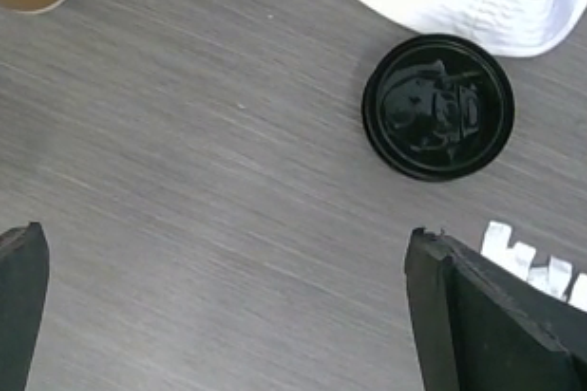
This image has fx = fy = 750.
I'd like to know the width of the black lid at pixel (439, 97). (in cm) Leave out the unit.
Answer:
9.1
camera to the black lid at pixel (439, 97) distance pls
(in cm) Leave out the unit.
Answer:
46.5
